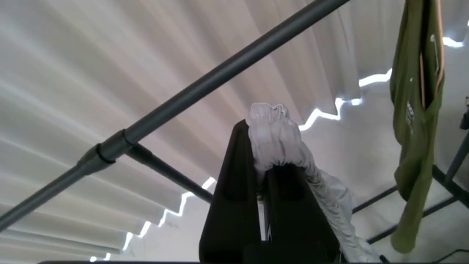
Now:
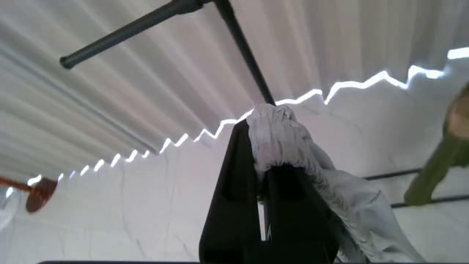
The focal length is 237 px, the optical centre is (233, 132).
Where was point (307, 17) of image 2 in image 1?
[233, 86]
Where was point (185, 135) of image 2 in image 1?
[147, 222]
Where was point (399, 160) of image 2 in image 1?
[358, 189]
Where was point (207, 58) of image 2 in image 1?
[148, 145]
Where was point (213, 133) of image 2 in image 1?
[176, 211]
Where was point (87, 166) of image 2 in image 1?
out of view
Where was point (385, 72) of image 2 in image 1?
[317, 109]
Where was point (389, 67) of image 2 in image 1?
[318, 105]
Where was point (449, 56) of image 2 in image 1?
[360, 85]
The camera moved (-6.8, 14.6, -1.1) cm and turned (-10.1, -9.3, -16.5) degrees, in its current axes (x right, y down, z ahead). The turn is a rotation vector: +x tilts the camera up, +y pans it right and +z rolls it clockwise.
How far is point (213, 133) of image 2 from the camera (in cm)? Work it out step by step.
Same point in image 1: (176, 211)
Lens distortion: small
Corrected for the turn = (176, 211) rotated by (10.1, 9.3, 16.5) degrees = (204, 153)
Shift in y = 153 - 133 = 20 px
Pixels from centre = 153 - 132 = 21 px
Depth = (focal length * move down - pixels from centre * move ahead) / shift = (237 * 14.6 - 21 * (-1.1)) / 20 = (3460.2 - (-23.1)) / 20 = 3483.3 / 20 = 174.2 cm
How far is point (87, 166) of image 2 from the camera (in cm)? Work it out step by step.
Same point in image 1: out of view, so can't triangulate
Depth by eye ~ 213.0 cm
